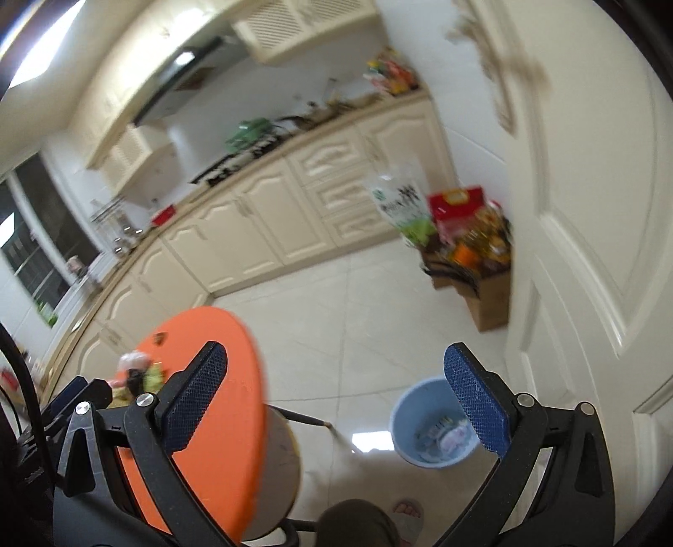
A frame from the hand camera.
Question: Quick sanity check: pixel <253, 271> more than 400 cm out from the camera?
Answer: No.

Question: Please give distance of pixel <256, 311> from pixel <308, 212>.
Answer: 72 cm.

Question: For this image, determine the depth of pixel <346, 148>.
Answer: 119 cm.

